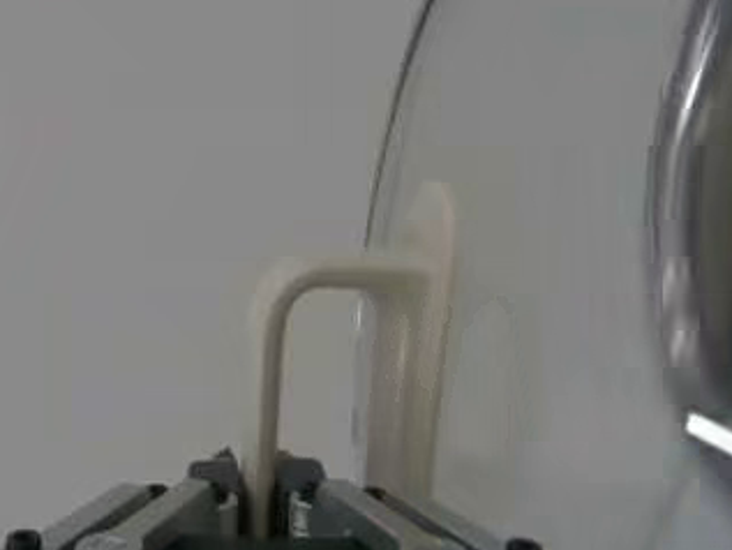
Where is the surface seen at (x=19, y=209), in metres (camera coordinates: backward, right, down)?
(-0.472, -0.228, -0.044)

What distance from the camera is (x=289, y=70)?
0.48m

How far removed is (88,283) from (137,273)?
0.03m

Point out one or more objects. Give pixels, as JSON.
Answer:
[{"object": "glass disc", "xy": [589, 197]}]

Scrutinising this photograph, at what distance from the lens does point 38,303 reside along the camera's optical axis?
486 millimetres

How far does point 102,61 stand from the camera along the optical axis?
45.9cm

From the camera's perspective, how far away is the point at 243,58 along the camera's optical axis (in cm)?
47.4

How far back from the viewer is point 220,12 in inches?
18.30

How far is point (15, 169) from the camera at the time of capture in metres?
0.47

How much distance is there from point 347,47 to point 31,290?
26.2 cm

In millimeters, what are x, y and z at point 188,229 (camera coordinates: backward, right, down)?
(-493, -118, -30)

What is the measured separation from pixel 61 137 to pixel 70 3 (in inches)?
3.27

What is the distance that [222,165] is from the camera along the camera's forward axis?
48.8cm

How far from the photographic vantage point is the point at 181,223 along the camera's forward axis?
0.49 m
